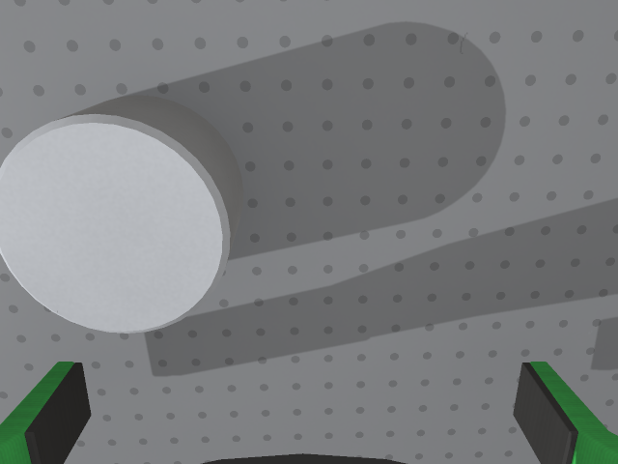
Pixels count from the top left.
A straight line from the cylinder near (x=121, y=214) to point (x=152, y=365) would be 2.2 inches long.
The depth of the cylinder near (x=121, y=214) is 3.3 inches.
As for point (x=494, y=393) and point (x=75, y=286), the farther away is point (x=494, y=393).
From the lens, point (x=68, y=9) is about 3.8 inches away.
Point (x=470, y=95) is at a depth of 4.1 inches.
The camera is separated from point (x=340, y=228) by 4.5 inches.
